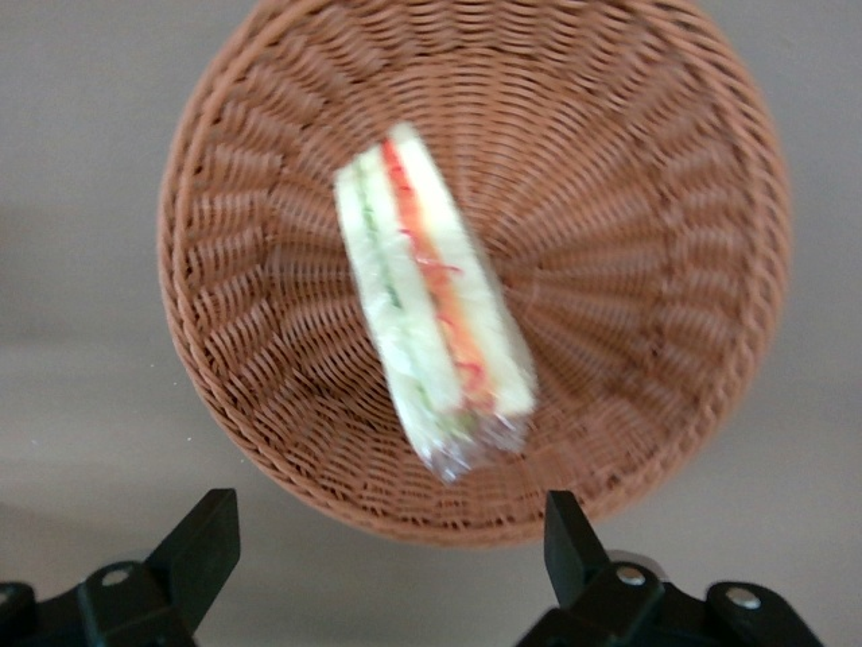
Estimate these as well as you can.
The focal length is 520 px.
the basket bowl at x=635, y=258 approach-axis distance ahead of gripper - 128 mm.
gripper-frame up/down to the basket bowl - 71 mm up.
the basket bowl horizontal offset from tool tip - 120 mm right.
